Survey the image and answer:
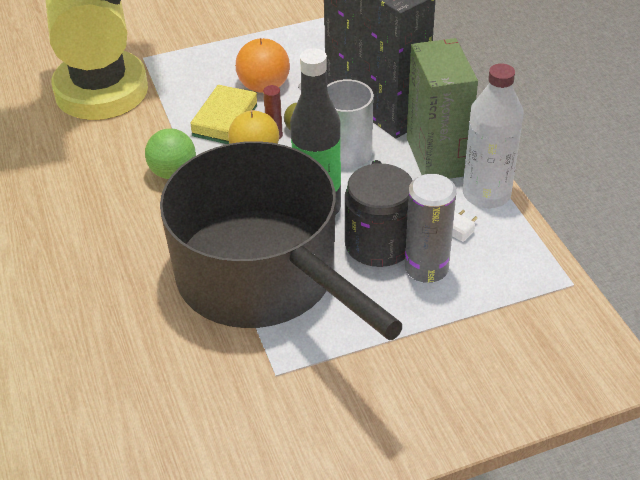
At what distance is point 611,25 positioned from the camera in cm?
313.1

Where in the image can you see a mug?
(353, 120)

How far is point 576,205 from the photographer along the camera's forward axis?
8.440ft

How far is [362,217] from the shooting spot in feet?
3.880

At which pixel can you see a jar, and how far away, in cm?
(377,214), 117.5 cm

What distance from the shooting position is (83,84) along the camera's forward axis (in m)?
1.447

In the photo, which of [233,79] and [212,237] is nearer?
[212,237]

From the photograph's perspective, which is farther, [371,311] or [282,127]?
[282,127]

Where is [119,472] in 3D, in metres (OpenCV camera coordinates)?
(-0.206, 0.239, 1.048)

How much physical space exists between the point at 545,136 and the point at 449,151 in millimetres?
1526

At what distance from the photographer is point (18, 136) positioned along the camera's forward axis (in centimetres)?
143.6

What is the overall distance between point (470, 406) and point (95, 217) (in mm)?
543

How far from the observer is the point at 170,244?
1148mm

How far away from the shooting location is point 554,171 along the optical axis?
266.5 centimetres

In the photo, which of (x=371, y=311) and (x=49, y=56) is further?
(x=49, y=56)

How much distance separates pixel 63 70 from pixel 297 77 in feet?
1.118

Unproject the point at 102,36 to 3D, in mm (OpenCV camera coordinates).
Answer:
(-293, -274, 1375)

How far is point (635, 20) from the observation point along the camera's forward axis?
123.90 inches

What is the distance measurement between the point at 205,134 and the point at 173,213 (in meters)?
0.228
